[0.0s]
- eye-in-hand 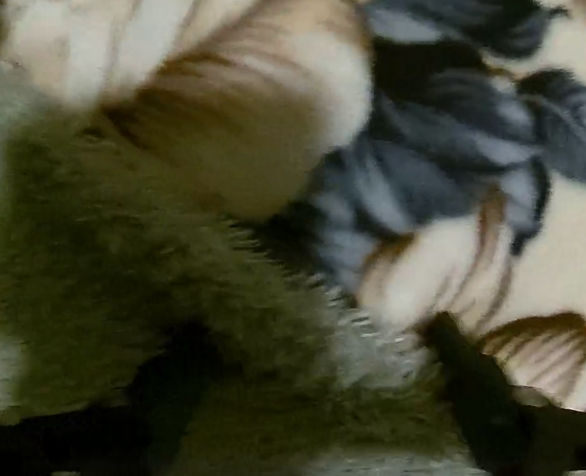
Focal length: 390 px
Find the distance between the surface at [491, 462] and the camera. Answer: about 60 millimetres
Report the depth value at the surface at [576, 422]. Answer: about 57 millimetres
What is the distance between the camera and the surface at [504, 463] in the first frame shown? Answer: about 57 millimetres
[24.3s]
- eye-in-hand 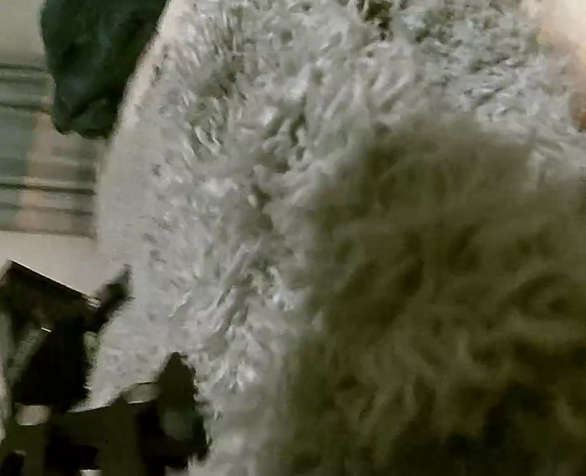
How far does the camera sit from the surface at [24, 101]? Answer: about 1506 millimetres
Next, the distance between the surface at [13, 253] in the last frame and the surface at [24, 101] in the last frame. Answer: about 807 millimetres
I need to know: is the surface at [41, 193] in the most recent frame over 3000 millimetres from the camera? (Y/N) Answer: N
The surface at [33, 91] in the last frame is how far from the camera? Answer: about 1503 millimetres
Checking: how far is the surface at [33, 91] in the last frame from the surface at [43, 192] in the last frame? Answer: about 553 millimetres
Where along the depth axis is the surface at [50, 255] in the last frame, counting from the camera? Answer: about 1354 millimetres
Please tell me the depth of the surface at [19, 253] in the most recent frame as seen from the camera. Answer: about 1279 millimetres
